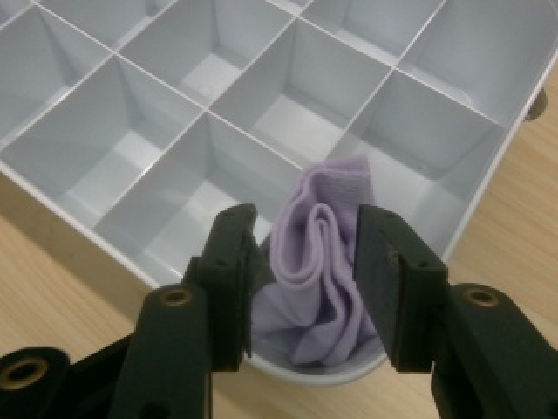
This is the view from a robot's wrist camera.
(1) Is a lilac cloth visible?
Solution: Yep
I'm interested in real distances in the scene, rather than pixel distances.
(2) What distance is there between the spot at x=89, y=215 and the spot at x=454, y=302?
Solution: 0.206 m
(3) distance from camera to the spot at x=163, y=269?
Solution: 0.205 m
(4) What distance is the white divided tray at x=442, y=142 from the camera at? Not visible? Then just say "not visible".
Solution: 0.215 m
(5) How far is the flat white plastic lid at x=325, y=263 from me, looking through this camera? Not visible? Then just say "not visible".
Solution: not visible
